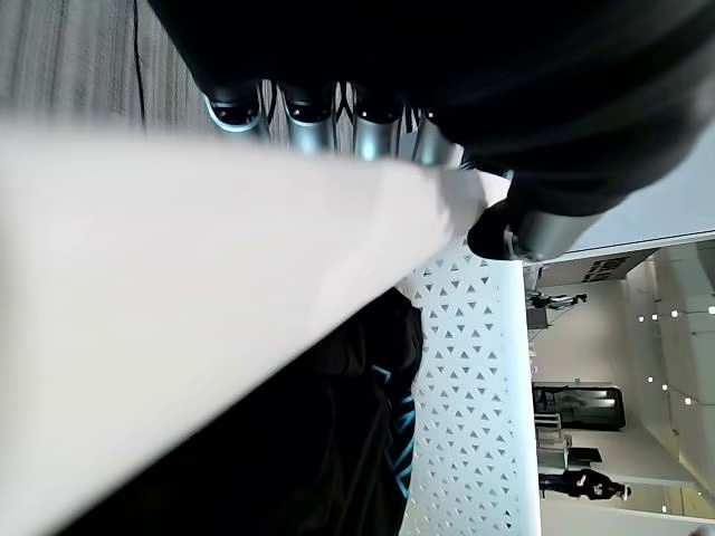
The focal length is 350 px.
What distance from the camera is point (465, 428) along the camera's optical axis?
0.805 ft

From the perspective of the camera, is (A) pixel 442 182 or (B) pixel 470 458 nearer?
(A) pixel 442 182

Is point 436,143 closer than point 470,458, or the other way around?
point 436,143

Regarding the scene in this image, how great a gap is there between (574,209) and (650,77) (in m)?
0.04

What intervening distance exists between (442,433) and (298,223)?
235 mm

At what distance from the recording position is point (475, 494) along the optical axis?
0.812ft

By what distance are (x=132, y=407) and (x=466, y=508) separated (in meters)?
0.27

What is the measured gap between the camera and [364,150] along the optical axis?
10.4 centimetres

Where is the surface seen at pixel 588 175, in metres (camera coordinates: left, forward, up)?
(-0.041, 0.065, 0.021)

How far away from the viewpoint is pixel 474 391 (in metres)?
0.24

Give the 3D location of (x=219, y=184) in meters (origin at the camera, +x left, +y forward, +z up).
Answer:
(0.021, 0.050, 0.015)

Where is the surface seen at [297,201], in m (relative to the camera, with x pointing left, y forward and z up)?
(0.012, 0.060, 0.015)

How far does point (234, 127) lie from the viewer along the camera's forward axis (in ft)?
0.34

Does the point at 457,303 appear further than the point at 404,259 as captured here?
Yes

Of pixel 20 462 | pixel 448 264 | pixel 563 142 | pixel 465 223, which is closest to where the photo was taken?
pixel 20 462

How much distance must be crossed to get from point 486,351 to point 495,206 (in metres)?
0.14

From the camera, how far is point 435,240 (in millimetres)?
104

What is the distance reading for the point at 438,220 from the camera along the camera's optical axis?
0.10 m

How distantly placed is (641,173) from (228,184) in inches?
2.85

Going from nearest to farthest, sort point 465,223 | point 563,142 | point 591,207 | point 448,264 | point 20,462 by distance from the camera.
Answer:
point 20,462
point 563,142
point 591,207
point 465,223
point 448,264

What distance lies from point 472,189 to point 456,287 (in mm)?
120

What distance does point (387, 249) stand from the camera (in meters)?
0.08

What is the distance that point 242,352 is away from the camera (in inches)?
2.23
